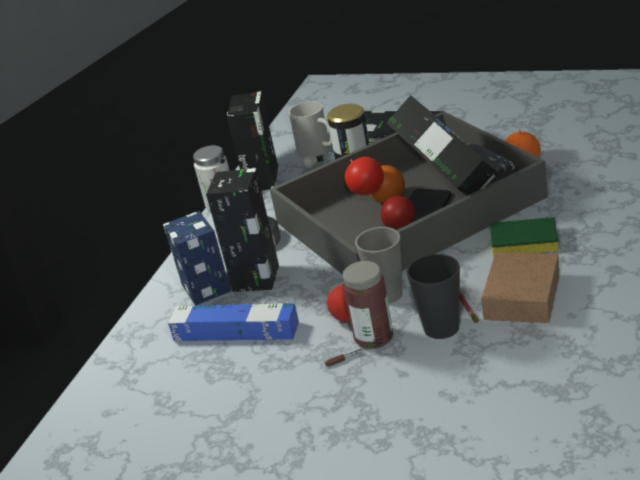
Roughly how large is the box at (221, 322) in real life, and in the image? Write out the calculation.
Real span ≈ 21.2 cm
Opposite edges: (168, 324), (298, 321)
Span in the image = sqrt((298 - 168)^2 + (324 - 321)^2) = 130 px
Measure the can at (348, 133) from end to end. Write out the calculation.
Real span ≈ 9.6 cm
Opposite edges: (343, 104), (352, 151)
Span in the image = sqrt((352 - 343)^2 + (151 - 104)^2) = 48 px
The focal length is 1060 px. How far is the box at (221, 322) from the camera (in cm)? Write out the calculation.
Depth = focal length * real span / span in the image = 1060 * 21.2 / 130 = 172.9 cm
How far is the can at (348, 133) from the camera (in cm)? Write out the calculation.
Depth = focal length * real span / span in the image = 1060 * 9.6 / 48 = 212.0 cm
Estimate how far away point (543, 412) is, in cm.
144.7
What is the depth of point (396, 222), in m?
1.840
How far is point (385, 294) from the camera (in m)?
1.594
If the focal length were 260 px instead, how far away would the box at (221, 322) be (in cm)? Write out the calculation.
Depth = focal length * real span / span in the image = 260 * 21.2 / 130 = 42.4 cm
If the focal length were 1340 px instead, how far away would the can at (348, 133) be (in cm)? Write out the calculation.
Depth = focal length * real span / span in the image = 1340 * 9.6 / 48 = 268.0 cm
